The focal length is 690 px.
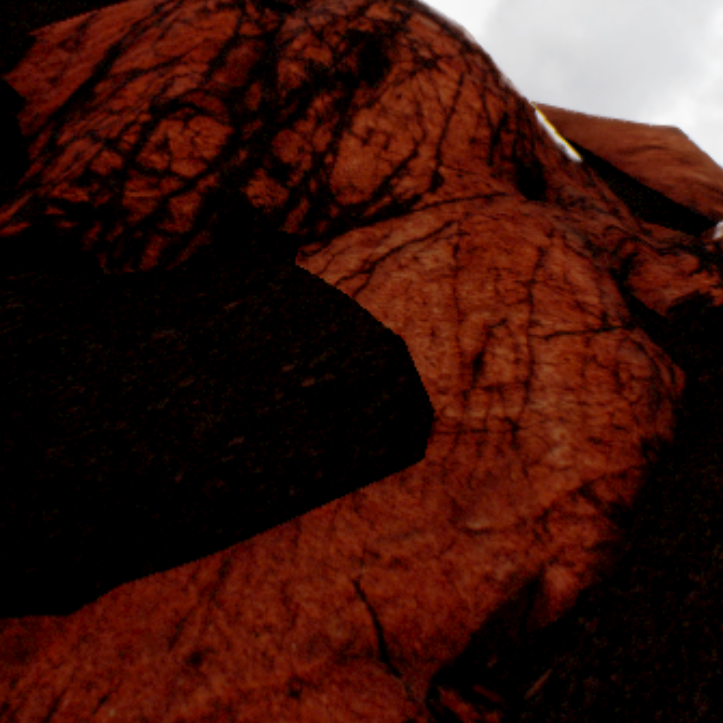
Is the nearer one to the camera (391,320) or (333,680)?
(333,680)

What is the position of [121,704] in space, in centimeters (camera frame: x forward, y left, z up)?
(307, 103, -144)

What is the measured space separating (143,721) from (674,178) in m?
9.20

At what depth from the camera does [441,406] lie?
4685 mm

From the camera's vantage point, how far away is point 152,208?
525 cm

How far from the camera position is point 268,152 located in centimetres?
582

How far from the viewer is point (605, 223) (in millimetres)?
6720

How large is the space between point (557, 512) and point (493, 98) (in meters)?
4.24

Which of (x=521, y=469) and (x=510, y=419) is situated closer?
(x=521, y=469)

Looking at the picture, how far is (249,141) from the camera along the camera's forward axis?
581 cm

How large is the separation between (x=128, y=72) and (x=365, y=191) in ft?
8.46

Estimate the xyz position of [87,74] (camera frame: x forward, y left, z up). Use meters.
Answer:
(6.70, 2.82, 2.97)

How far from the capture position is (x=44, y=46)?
7.63 meters

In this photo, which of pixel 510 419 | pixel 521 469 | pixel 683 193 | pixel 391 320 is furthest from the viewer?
pixel 683 193

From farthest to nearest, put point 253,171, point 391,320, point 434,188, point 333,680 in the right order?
point 434,188
point 253,171
point 391,320
point 333,680

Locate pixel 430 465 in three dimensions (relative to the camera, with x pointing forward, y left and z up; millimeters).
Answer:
(4338, -414, -604)

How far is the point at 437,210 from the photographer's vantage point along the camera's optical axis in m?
5.95

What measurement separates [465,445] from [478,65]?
4.39m

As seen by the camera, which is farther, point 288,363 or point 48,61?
point 48,61

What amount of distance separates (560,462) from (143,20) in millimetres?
6227

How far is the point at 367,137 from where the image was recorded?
6170 mm

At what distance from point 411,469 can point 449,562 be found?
2.15 ft

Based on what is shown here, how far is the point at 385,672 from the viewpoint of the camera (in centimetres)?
345
